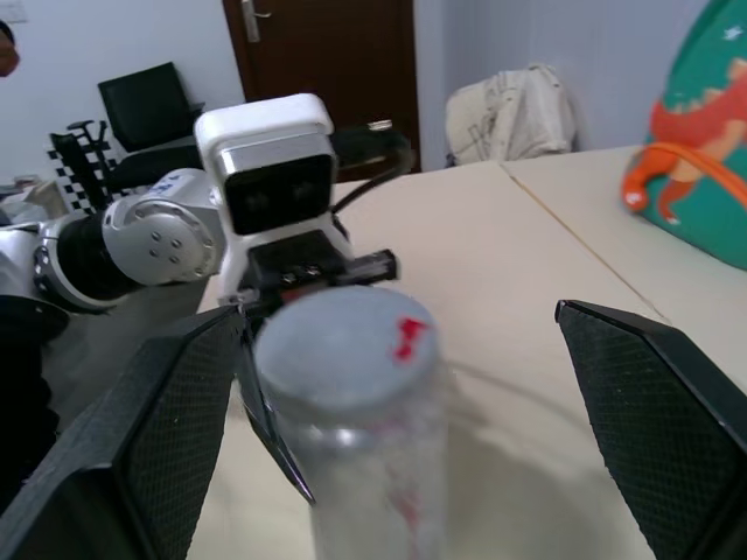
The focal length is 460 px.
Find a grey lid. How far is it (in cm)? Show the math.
Location: (335, 358)
Edges: (256, 361), (436, 346)
Size in the image = sqrt((436 - 256)^2 + (361 - 346)^2) = 181 px
True size: about 4.6 cm
Distance from the camera = focal length * true size / size in the image = 460 * 4.6 / 181 = 11.7 cm
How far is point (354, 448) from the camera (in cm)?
11.1
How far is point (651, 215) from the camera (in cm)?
47.3
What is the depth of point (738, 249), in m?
0.396
